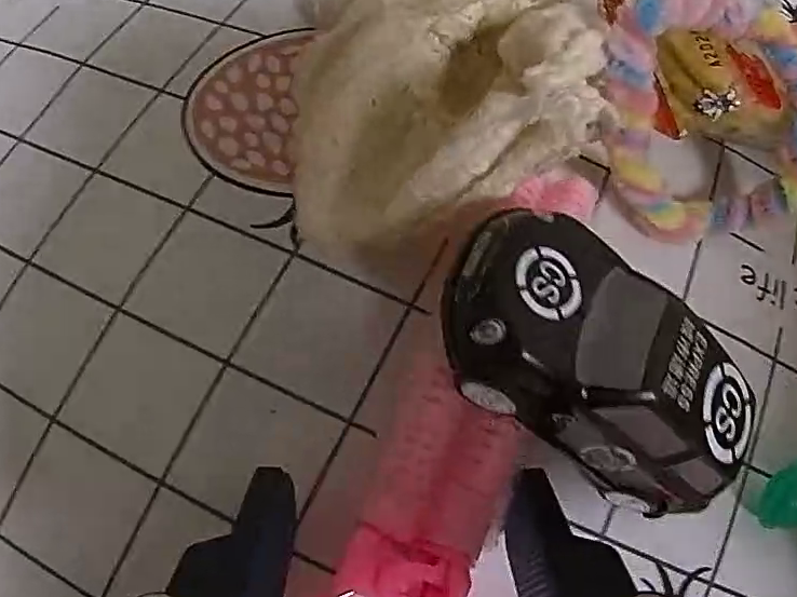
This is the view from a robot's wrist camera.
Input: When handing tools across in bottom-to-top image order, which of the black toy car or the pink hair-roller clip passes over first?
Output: the pink hair-roller clip
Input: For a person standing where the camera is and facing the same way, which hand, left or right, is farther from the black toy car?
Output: left
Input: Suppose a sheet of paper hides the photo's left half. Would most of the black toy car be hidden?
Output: no
